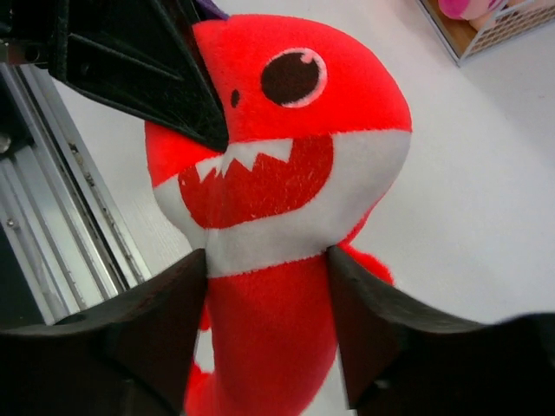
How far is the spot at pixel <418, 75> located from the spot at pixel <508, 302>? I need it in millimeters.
281 millimeters.
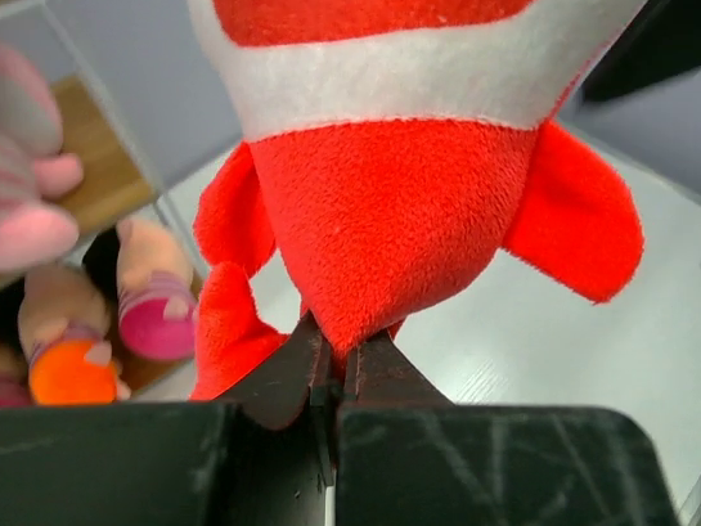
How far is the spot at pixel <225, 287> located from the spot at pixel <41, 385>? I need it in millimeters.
419 millimeters.
